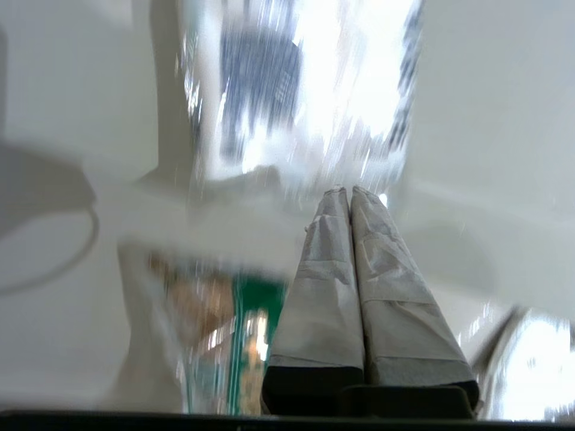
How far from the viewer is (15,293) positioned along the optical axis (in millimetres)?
378

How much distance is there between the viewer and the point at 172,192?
404 mm

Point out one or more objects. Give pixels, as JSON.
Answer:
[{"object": "blurred pack", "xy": [300, 90]}]

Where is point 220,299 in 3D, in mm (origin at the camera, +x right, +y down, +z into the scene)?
(-64, 82, 385)

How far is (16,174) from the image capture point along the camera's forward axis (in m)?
0.36

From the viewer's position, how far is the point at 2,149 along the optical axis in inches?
13.78

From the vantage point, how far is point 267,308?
0.40 m

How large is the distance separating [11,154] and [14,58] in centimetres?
8.0

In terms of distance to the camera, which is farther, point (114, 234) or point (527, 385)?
point (527, 385)

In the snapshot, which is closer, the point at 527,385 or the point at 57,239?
the point at 57,239

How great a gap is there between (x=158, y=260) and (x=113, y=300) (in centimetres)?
6.2

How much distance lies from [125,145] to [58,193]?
7.4 cm

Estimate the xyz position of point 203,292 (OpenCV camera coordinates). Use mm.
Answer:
(-80, 75, 382)

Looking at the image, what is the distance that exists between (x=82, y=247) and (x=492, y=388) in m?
0.57

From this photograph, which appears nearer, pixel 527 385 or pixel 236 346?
pixel 236 346

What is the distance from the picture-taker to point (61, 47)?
34.4cm

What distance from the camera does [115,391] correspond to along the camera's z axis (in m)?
0.43

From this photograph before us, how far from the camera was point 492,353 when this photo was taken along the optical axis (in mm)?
583
